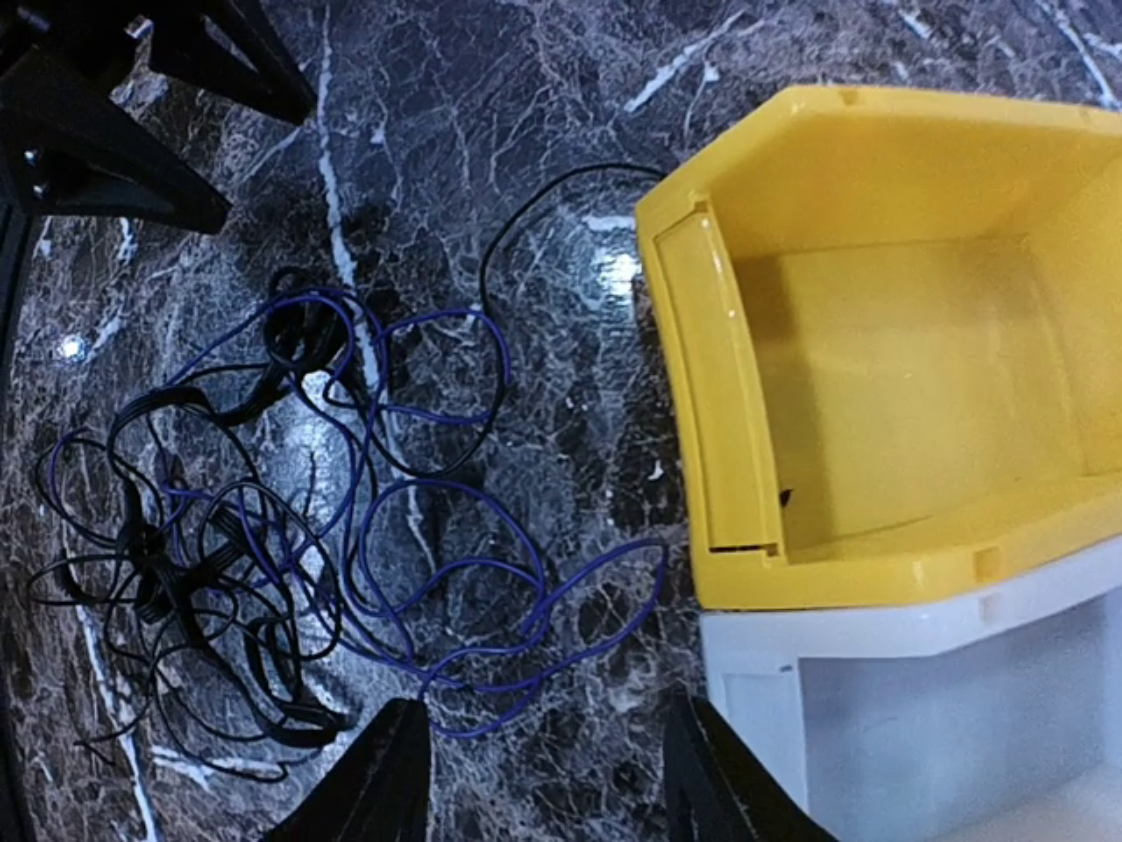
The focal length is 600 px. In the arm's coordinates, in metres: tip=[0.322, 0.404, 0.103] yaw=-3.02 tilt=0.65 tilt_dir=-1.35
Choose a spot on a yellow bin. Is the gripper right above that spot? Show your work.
Yellow bin: pixel (886, 267)
Where the gripper would land: (570, 643)
Offset right in the image ~ 0.118 m
Offset up in the image ~ 0.124 m
Image right, in the arm's axes = (cos(yaw), sin(yaw)) = (cos(-3.02), sin(-3.02)) = (-0.993, -0.121)
Image up, in the arm's axes = (-sin(yaw), cos(yaw)) = (0.121, -0.993)
Move = offset right * image right + offset up * image up = 0.118 * (-0.993, -0.121) + 0.124 * (0.121, -0.993) = (-0.102, -0.137) m
Goal = tip + move = (0.322, 0.404) + (-0.102, -0.137) = (0.220, 0.267) m
Distance to move = sqrt((-0.102)**2 + (-0.137)**2) = 0.171 m
Lined up (within 0.02 m)? 0.171 >= 0.02, so no
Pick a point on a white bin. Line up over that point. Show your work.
White bin: pixel (956, 720)
Where the gripper would land: (570, 643)
Offset right in the image ~ 0.135 m
Offset up in the image ~ -0.039 m
Image right, in the arm's axes = (cos(yaw), sin(yaw)) = (cos(-3.02), sin(-3.02)) = (-0.993, -0.121)
Image up, in the arm's axes = (-sin(yaw), cos(yaw)) = (0.121, -0.993)
Move = offset right * image right + offset up * image up = 0.135 * (-0.993, -0.121) + (-0.039) * (0.121, -0.993) = (-0.139, 0.022) m
Goal = tip + move = (0.322, 0.404) + (-0.139, 0.022) = (0.183, 0.426) m
Distance to move = sqrt((-0.139)**2 + 0.022**2) = 0.141 m
Lined up before moving (within 0.02 m)? 0.141 >= 0.02, so no
